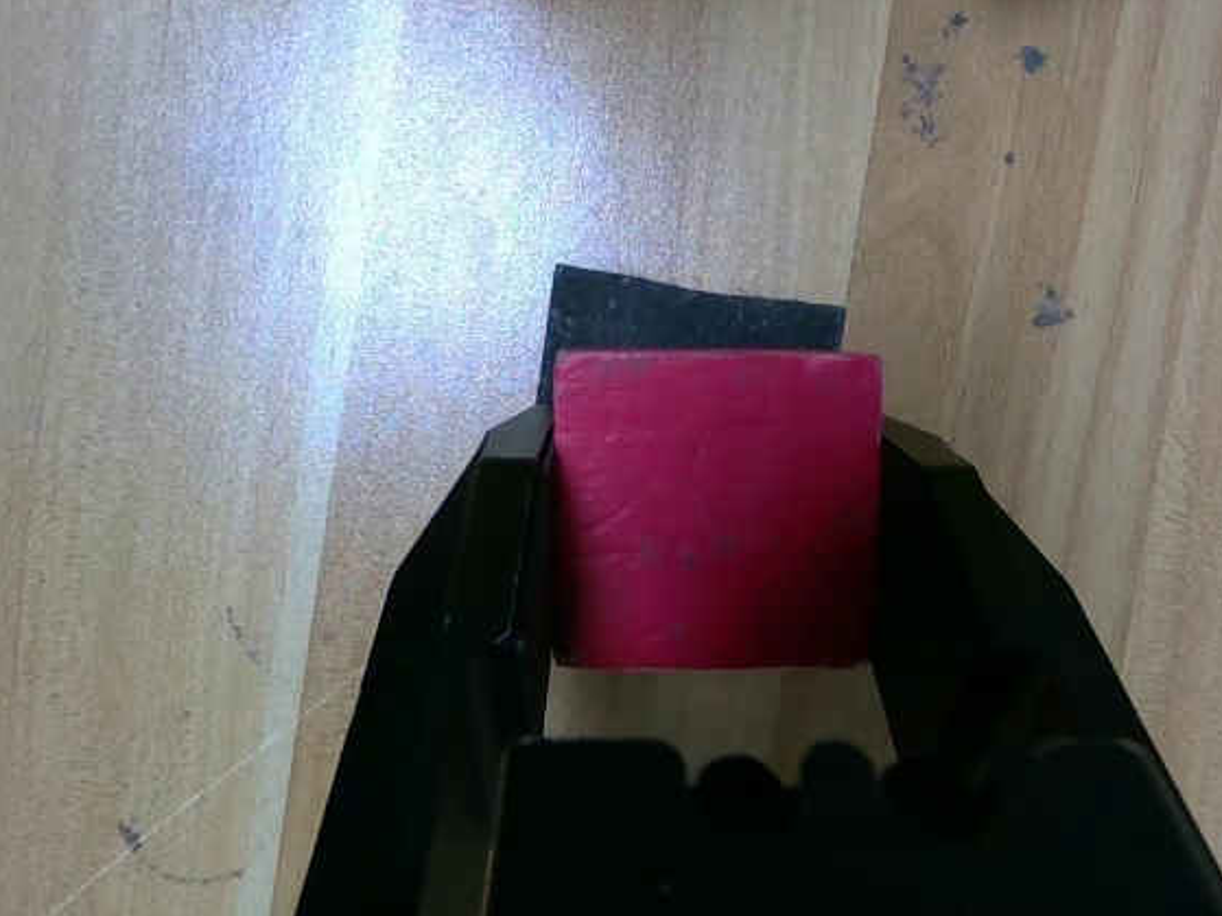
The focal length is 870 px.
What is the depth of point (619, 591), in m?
0.11
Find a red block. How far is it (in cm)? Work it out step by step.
Position in the image: (715, 471)
Edge pixels: (558, 510), (877, 510)
Span in pixels = 877 - 558 = 319 px
Actual span ≈ 4.0 cm
Distance = focal length × actual span / span in pixels = 870 × 4.0 / 319 = 10.9 cm
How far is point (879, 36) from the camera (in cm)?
14.2
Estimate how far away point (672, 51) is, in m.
0.14
